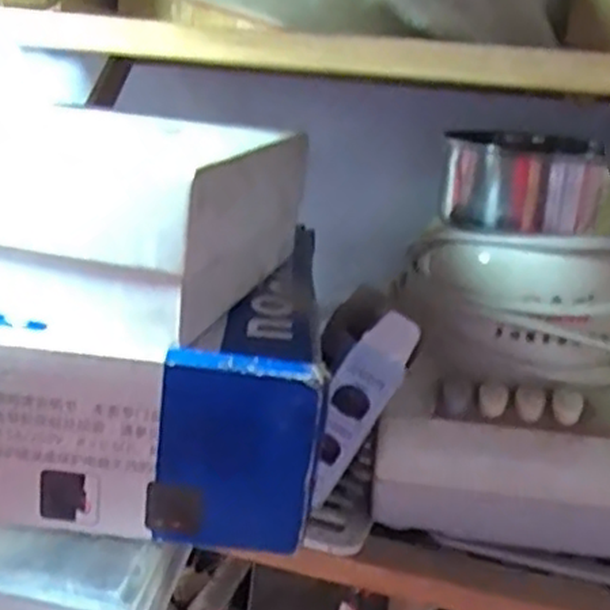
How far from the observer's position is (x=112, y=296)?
9.29 inches

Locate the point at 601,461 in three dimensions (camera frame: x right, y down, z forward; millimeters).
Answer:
(117, 62, 319)

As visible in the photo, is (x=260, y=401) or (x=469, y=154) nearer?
(x=260, y=401)

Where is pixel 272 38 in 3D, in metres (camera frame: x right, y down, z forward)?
(-0.011, -0.094, 0.270)

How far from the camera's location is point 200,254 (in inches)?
9.16

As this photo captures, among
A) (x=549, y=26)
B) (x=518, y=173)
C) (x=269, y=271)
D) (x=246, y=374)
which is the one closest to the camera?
(x=246, y=374)

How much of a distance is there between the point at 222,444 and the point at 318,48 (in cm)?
14.0

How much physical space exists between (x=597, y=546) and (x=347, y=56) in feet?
0.718

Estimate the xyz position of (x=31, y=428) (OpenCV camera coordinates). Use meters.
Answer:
(-0.084, 0.038, 0.237)

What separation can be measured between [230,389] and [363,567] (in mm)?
119

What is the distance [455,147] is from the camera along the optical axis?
363 mm

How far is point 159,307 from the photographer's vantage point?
233mm

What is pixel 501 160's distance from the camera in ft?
1.165

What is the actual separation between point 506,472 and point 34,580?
0.186 metres

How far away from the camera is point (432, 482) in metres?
0.324

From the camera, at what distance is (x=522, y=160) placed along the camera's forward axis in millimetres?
353

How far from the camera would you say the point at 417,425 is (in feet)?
1.060

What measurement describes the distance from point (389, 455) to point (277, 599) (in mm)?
247

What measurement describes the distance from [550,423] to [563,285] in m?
0.059

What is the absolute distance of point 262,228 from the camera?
0.291 metres

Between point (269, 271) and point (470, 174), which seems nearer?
point (269, 271)

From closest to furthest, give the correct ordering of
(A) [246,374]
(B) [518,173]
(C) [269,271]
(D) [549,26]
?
1. (A) [246,374]
2. (D) [549,26]
3. (C) [269,271]
4. (B) [518,173]

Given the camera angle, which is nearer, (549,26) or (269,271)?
(549,26)
